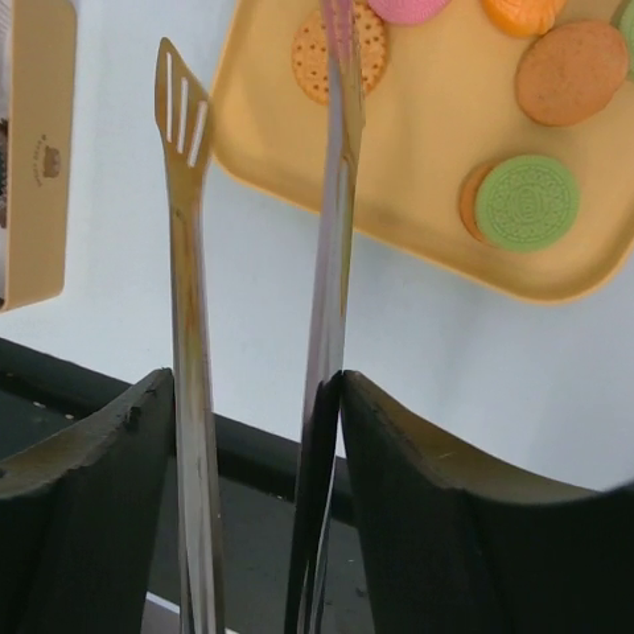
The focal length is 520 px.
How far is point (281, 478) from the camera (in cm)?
33.5
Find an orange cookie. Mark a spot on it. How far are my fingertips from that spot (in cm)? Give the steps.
Where the fingertips would meet: at (256, 379), depth ≈ 14.9 cm
Orange cookie: at (573, 69), depth ≈ 22.2 cm
Forward = object depth − fingertip depth = 22.2 − 14.9 = 7.3 cm
Right of the fingertips ≈ 13.7 cm
Down from the fingertips ≈ -12.6 cm
Total distance = √(forward² + right² + down²) = √(7.3² + 13.7² + (-12.6)²) = 20.0 cm
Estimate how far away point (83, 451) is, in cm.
8.7
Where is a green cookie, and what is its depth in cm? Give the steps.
Position in the image: (528, 197)
Opposite edges: (527, 155), (527, 251)
Size in the image = 251 − 155 = 96 px
Actual size ≈ 4.3 cm
Distance from the camera = focal length × actual size ÷ size in the image = 520 × 4.3 ÷ 96 = 23.3 cm
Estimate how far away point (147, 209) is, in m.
0.32
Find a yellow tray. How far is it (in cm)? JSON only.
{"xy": [444, 115], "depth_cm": 25.1}
